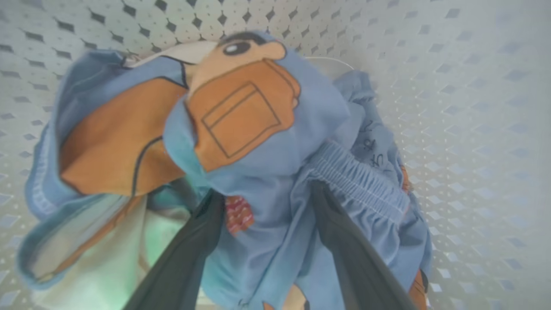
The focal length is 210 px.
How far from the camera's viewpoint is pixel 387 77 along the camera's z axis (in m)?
0.21

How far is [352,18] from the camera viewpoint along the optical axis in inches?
6.93

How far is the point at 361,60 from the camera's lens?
0.661ft

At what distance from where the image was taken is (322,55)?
0.627ft

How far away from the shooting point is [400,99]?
22.3cm

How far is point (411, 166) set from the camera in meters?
0.24
